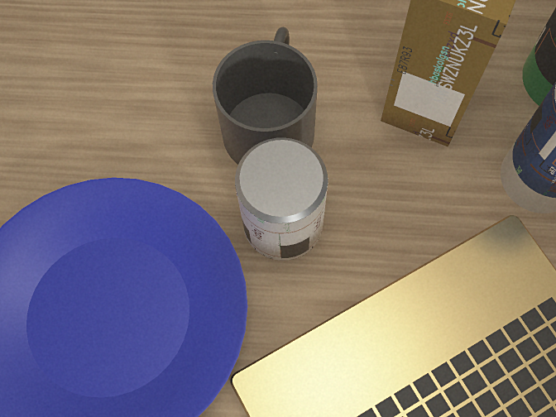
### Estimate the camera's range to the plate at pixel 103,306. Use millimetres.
620 mm

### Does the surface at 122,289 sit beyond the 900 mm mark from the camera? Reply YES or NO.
NO

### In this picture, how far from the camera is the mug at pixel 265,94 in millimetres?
693 mm

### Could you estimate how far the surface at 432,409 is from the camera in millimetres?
573 mm

